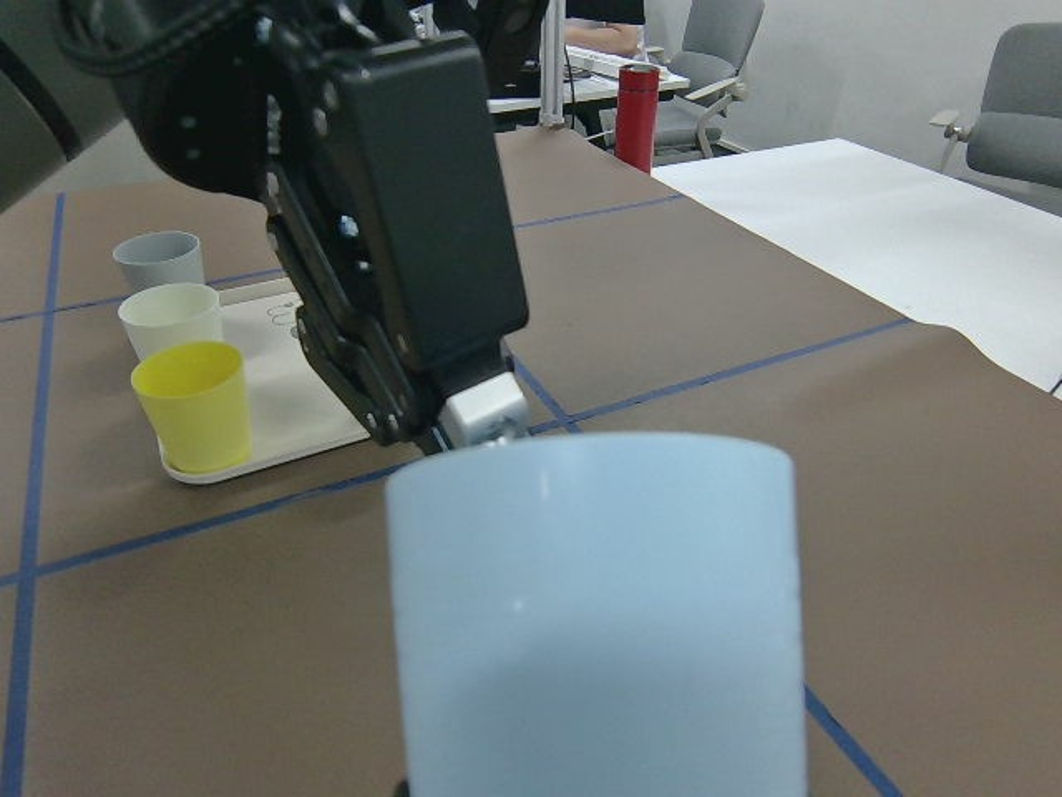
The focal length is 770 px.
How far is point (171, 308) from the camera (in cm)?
67.1
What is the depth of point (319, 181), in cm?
18.9
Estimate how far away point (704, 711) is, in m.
0.115
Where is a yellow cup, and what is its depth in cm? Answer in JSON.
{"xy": [201, 372], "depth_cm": 58.4}
